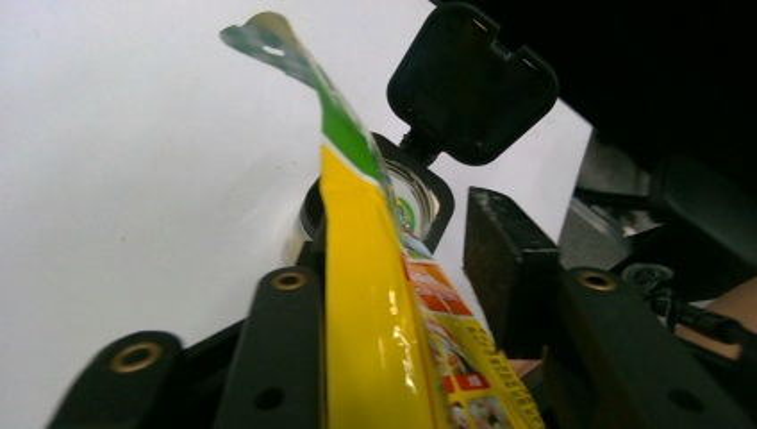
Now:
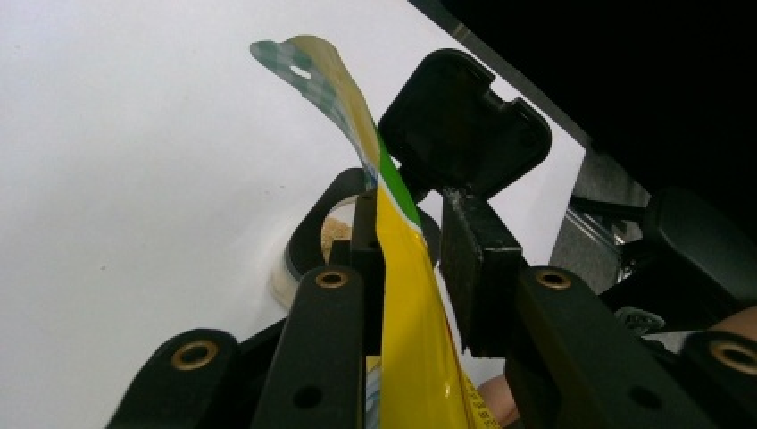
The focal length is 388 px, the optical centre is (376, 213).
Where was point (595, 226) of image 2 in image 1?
[604, 217]
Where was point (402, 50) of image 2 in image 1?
[406, 33]
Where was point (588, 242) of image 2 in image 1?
[597, 233]
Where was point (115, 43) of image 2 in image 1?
[128, 27]
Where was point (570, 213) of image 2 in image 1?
[577, 203]
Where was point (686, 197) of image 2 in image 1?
[694, 166]
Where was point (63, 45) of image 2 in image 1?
[79, 29]
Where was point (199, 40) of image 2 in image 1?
[208, 24]
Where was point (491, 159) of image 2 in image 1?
[499, 114]
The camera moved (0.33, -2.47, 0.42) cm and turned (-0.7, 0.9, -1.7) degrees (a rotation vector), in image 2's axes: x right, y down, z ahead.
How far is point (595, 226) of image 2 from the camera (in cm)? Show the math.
In image 1: (604, 217)
Lens distortion: small
Without the rotation = (604, 217) rotated by (0.7, -0.9, 1.7) degrees = (596, 219)
Disparity in y = 219 - 226 = -7 px, too small to triangulate
Depth ≈ 137.2 cm
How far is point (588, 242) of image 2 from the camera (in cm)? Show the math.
In image 1: (597, 233)
Lens distortion: small
Without the rotation = (597, 233) rotated by (0.7, -0.9, 1.7) degrees = (588, 234)
Disparity in y = 234 - 242 = -8 px, too small to triangulate
Depth ≈ 133.6 cm
